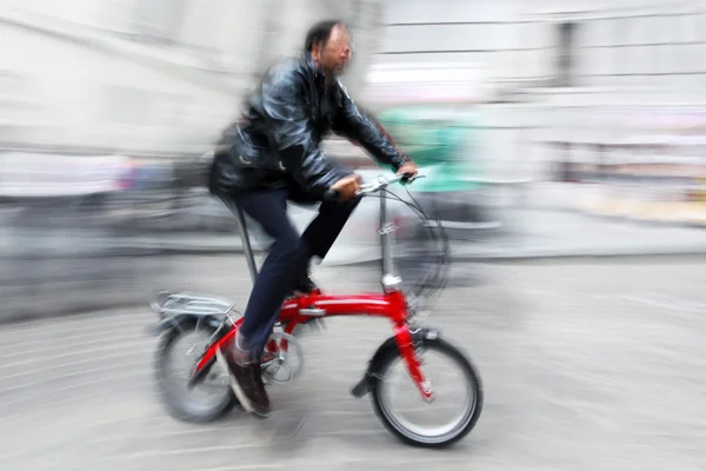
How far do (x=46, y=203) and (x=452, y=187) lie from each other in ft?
11.2

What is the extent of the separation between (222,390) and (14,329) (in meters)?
2.20

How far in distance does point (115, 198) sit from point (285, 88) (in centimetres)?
334

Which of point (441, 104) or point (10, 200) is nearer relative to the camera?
point (10, 200)

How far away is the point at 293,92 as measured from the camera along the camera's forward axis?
11.1ft

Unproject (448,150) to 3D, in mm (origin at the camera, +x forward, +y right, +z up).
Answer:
(7801, 892, 793)

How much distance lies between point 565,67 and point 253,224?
9.79 m

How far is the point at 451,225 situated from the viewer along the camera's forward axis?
7.36m

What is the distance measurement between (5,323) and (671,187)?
770cm

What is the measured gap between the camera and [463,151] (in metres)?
8.04

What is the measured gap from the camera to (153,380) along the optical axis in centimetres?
450

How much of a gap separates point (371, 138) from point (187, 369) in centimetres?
139

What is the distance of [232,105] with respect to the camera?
10219mm

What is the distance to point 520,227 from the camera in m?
9.52

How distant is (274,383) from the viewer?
3809mm

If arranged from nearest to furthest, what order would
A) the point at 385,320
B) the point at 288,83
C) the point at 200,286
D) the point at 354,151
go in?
the point at 288,83 < the point at 385,320 < the point at 200,286 < the point at 354,151

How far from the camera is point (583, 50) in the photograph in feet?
41.1

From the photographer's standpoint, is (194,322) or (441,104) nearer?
(194,322)

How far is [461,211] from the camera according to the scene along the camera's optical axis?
7.42m

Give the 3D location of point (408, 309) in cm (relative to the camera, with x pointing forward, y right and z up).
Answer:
(358, 24, -31)

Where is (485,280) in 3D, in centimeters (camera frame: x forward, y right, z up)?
(713, 113, -39)

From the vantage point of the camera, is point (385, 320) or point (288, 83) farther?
point (385, 320)

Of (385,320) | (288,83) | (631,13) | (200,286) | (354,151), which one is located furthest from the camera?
(631,13)
